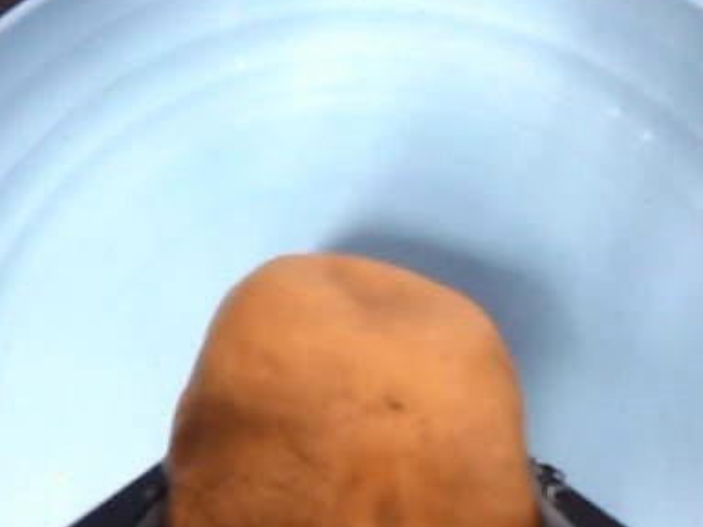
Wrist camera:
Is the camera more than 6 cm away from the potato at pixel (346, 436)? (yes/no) yes
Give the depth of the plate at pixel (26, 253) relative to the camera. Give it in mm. 161
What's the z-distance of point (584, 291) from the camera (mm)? 152
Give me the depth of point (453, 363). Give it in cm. 10.9
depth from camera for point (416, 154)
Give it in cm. 15.7
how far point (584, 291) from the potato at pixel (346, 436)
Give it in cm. 7.1
